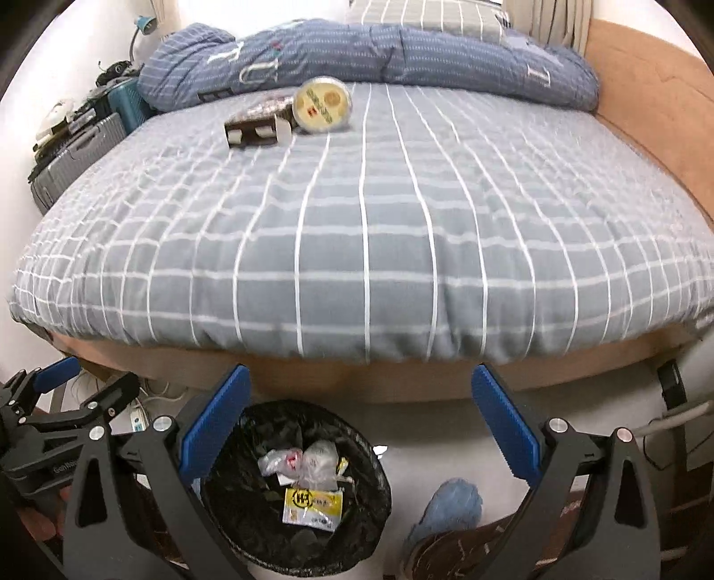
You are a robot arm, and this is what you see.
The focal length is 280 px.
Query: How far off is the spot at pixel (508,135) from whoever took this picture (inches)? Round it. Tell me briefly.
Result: Looks like 15 in.
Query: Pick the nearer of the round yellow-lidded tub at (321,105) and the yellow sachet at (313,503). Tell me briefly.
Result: The nearer one is the round yellow-lidded tub.
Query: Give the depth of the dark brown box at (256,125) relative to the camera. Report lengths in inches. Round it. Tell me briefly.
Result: It's roughly 12 in from the lens.
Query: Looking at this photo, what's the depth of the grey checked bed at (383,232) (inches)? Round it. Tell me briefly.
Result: That's 8 in.
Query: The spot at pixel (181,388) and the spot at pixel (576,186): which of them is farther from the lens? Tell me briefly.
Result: the spot at pixel (181,388)
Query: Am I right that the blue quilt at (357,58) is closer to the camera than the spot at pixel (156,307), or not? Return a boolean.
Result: false
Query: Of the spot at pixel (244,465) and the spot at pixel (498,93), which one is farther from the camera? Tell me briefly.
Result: My answer is the spot at pixel (498,93).
